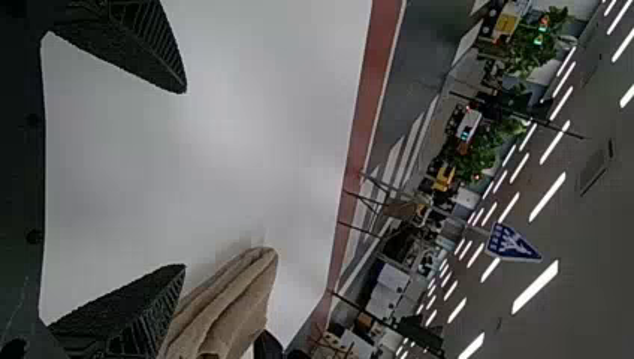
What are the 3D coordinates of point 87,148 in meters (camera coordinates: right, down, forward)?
(-0.146, -0.019, 0.205)

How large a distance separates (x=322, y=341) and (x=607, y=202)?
4655 millimetres

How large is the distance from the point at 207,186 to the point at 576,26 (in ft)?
37.332

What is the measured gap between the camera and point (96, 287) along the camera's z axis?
25.8 cm

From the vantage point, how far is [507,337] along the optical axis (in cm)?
482.9

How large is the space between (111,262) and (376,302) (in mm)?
8148

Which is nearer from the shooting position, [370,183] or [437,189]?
[370,183]

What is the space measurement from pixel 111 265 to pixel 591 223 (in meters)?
5.358

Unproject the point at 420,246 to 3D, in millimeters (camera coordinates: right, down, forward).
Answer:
(2772, 1818, 8644)

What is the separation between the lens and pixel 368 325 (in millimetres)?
8084

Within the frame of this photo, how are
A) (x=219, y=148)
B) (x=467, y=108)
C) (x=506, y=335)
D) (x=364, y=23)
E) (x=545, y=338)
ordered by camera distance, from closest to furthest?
(x=219, y=148) < (x=364, y=23) < (x=545, y=338) < (x=506, y=335) < (x=467, y=108)

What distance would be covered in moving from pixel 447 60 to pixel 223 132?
227.28 inches

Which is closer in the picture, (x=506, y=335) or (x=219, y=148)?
(x=219, y=148)

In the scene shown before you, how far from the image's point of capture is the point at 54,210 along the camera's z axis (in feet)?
0.669

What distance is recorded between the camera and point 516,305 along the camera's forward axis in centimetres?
496.8

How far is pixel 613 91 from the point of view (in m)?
5.338

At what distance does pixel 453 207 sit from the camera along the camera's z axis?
31.026 feet

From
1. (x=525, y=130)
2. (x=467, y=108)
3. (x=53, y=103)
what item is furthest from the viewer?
(x=525, y=130)

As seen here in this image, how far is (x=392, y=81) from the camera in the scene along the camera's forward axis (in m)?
3.408

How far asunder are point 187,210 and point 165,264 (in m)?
0.059

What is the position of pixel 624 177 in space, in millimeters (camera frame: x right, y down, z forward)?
(3748, -10, 3915)

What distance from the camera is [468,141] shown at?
27.626 ft

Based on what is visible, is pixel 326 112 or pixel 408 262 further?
pixel 408 262
